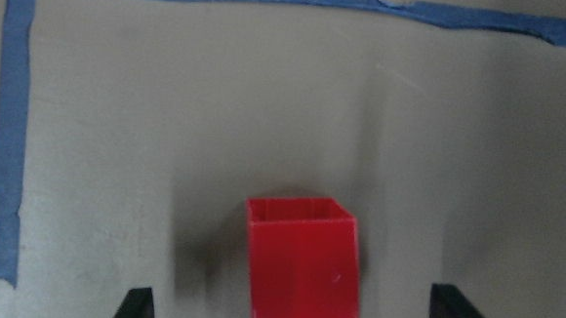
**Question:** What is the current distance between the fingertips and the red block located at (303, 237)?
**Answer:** 4.5cm

